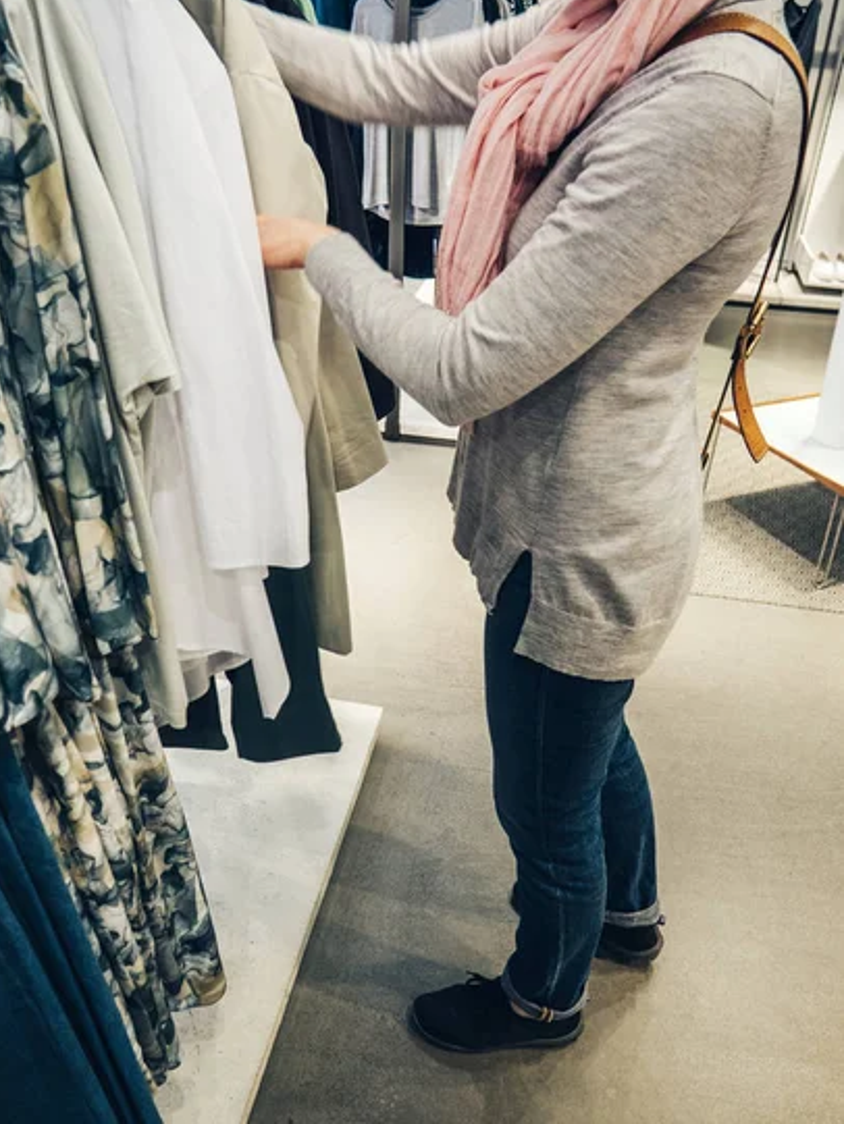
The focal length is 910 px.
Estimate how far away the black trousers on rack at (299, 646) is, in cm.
128.8
